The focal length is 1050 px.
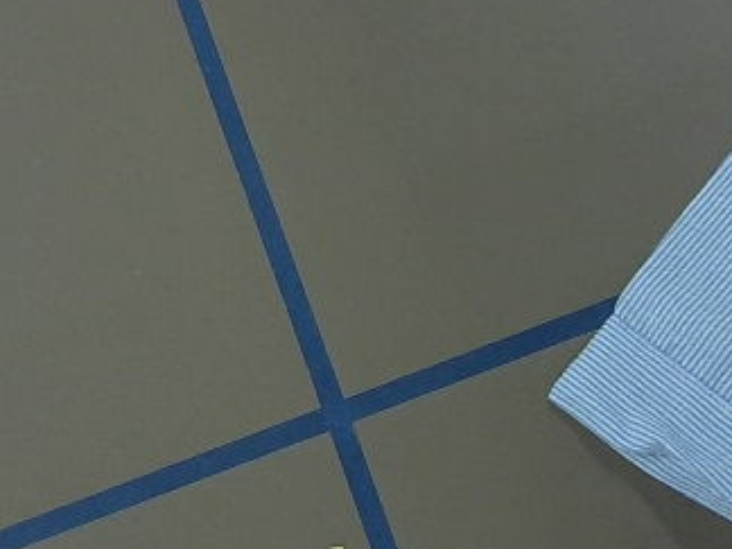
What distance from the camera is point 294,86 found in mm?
464

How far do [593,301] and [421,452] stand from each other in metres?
0.094

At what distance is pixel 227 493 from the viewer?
16.97 inches

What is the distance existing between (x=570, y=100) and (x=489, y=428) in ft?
0.475

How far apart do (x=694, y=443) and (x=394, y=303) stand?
13.1 centimetres

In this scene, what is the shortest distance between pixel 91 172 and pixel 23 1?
0.092 meters

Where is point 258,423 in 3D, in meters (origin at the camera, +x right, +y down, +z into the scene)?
(-0.044, 0.061, 0.436)

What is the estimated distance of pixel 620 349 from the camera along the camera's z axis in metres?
0.428

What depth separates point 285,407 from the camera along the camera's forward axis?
43.6 centimetres

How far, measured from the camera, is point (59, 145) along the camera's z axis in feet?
1.531

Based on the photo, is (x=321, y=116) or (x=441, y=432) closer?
(x=441, y=432)

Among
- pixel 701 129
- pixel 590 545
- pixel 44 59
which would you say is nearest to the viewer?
pixel 590 545

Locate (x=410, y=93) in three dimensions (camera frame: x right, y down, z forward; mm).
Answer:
(19, -79, 459)

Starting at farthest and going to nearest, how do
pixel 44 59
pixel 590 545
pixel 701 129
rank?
pixel 44 59
pixel 701 129
pixel 590 545

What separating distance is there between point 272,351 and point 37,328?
4.03 inches

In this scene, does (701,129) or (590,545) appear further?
(701,129)

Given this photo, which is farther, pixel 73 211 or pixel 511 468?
pixel 73 211

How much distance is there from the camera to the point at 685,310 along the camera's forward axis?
42.6cm

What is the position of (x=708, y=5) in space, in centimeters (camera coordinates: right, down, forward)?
(15.0, -11.8, 45.6)

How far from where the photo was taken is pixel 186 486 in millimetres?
433

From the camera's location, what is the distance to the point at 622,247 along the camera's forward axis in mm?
439

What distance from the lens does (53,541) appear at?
43.3 cm
